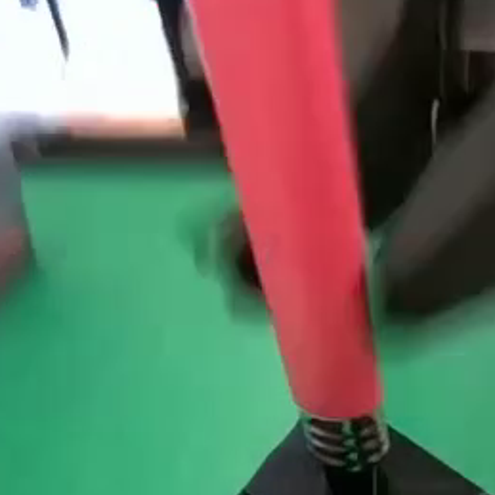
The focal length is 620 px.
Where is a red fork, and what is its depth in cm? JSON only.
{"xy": [281, 199], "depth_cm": 6.7}
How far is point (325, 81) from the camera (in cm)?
6.2
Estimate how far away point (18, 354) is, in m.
0.362
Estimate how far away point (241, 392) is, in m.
0.322
